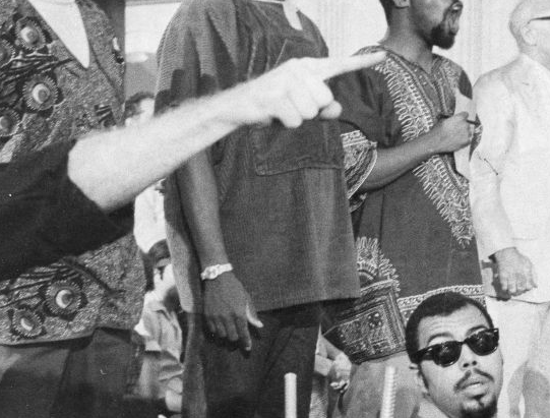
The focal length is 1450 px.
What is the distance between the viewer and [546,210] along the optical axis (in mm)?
3773

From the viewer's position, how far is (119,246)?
3.53 metres

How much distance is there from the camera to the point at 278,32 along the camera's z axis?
3560mm

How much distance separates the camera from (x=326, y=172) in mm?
3602

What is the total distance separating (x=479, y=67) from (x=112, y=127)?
3.16 ft

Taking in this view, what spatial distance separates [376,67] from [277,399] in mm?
864

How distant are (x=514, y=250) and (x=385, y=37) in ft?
2.10

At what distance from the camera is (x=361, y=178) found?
3.64 m

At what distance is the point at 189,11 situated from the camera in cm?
355

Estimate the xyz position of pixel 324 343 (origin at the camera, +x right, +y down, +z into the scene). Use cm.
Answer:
(12, 33, 361)

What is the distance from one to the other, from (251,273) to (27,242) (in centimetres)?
71

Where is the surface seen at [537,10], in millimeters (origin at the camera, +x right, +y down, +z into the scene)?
(670, -506, 3726)

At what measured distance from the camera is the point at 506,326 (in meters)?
3.72

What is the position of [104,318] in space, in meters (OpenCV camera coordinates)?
(-0.41, 0.27, 3.52)

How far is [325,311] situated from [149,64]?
742 millimetres

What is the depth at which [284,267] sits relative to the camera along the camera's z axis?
355 cm

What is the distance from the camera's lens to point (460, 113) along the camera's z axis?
373cm

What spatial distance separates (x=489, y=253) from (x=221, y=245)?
72cm
